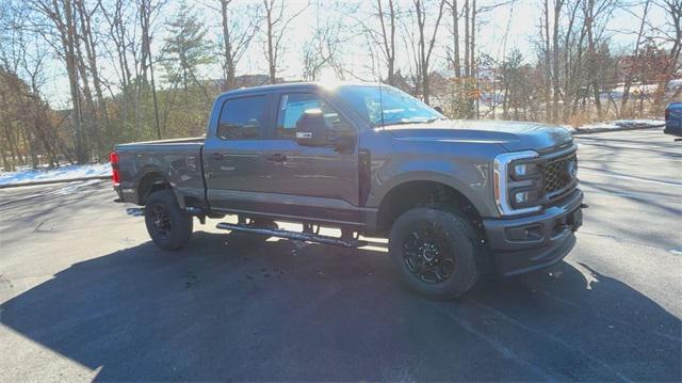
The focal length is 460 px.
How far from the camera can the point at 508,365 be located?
115 inches

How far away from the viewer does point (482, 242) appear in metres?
3.87

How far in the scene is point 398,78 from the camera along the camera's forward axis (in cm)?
2727

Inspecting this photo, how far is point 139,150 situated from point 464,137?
4485 millimetres

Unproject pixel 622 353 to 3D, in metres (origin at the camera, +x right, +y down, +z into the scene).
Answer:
(1.81, 1.04, 2.96)

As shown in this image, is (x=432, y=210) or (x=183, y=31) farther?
(x=183, y=31)

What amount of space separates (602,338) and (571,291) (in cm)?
82

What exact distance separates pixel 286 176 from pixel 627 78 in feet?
96.7

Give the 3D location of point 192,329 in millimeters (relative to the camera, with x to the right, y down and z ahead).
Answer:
(-1201, 1111, 3723)

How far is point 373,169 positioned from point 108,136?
71.8 ft

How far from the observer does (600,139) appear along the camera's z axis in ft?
53.5

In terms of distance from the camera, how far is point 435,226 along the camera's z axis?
3.84 m

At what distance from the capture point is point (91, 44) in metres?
22.4

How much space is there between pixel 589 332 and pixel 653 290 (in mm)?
1054

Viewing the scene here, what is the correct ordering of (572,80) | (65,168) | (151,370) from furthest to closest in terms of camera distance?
(572,80) > (65,168) > (151,370)

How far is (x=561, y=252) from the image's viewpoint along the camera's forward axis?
146 inches

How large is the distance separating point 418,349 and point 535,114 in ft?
84.0

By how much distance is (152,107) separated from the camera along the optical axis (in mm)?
27641

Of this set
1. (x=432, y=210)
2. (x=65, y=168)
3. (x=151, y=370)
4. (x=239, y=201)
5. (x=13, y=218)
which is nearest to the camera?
(x=151, y=370)

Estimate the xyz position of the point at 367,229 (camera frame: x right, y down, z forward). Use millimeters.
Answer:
(246, 361, 4332)

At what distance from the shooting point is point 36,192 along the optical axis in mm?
13766

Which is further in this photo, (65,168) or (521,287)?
(65,168)

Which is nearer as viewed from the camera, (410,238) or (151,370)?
(151,370)
